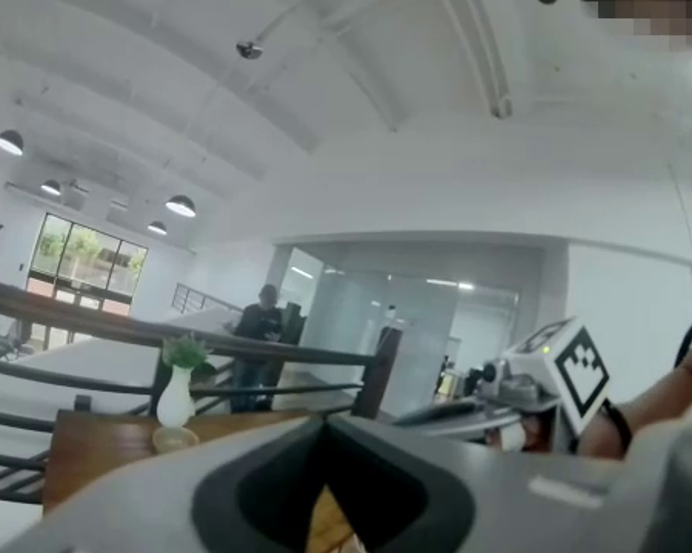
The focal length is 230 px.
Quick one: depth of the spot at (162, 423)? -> 0.5 metres.
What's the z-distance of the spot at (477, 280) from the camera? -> 3.5 metres.
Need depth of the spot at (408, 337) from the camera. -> 3.9 metres.
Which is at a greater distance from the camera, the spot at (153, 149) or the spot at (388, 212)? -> The spot at (153, 149).
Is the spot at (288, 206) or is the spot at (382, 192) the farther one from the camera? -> The spot at (288, 206).
